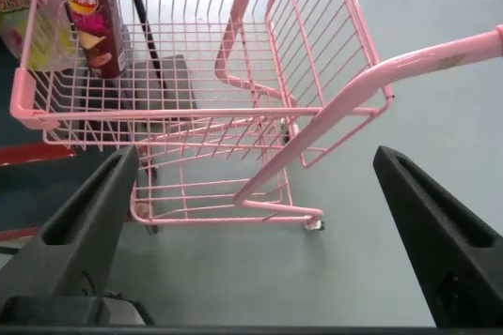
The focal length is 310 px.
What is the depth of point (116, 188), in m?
0.09
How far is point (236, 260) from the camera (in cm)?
103.7
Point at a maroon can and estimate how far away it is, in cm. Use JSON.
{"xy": [91, 24], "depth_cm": 43.2}
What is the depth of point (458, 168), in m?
1.22
